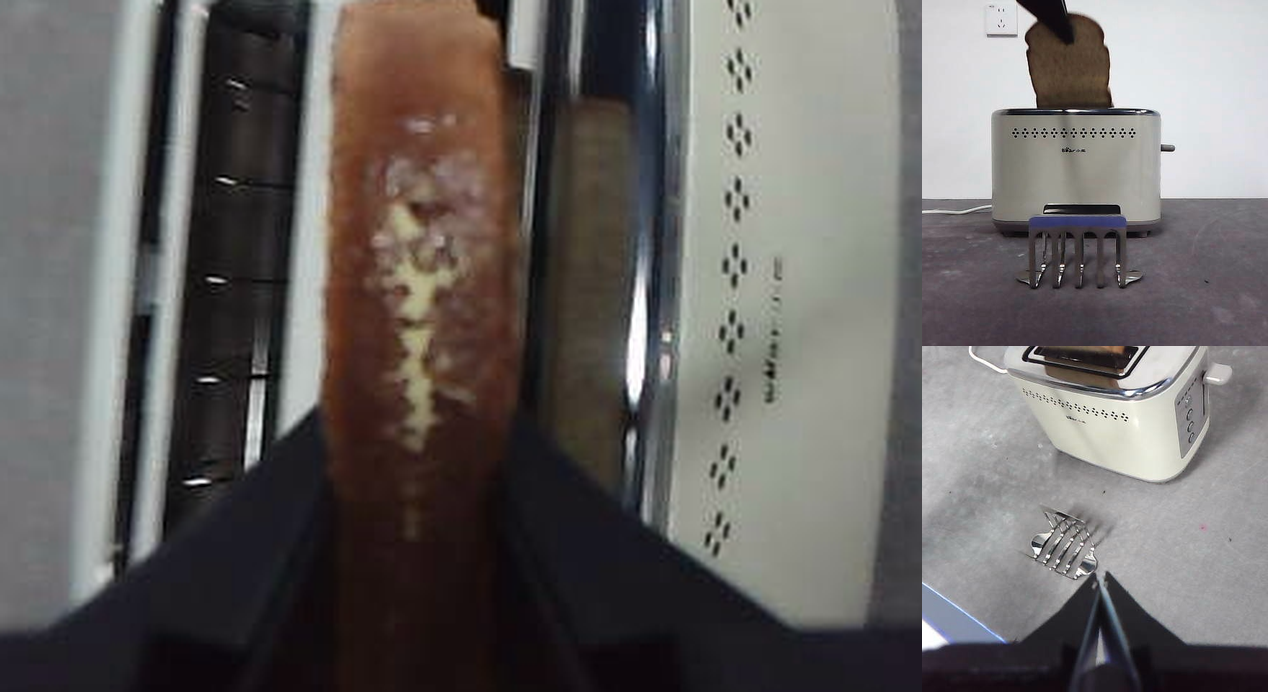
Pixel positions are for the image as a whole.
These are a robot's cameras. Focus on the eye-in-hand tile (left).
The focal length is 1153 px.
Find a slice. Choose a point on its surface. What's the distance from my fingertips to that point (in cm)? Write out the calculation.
Where the fingertips would meet: pixel (412, 410), depth: about 13.3 cm
Slice: pixel (424, 329), depth: about 9.8 cm
Ahead = object depth - fingertip depth = 9.8 - 13.3 = -3.5 cm
Right of the fingertips: about 0.1 cm
Down from the fingertips: about -1.4 cm
Straight-line distance = sqrt(ahead^2 + right^2 + down^2) = sqrt((-3.5)^2 + 0.1^2 + (-1.4)^2) = 3.8 cm
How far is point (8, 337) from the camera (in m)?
0.631
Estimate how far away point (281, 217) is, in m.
0.282
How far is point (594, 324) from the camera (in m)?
0.218
